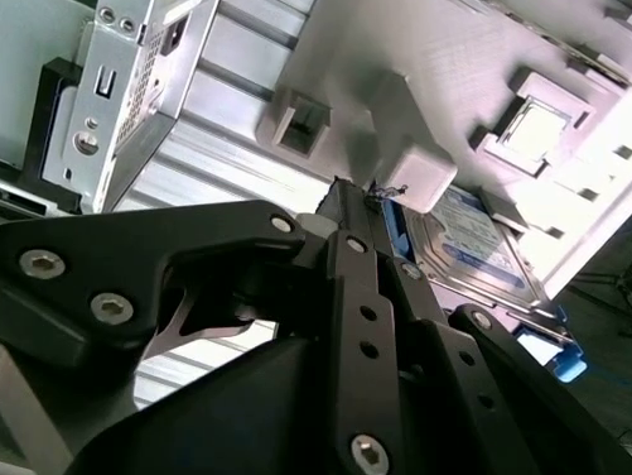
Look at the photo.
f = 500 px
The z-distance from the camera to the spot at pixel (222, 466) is 2.4in.
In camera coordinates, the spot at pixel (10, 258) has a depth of 2.8in.
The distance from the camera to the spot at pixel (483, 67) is 13.2in.
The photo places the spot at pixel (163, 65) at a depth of 11.9in.
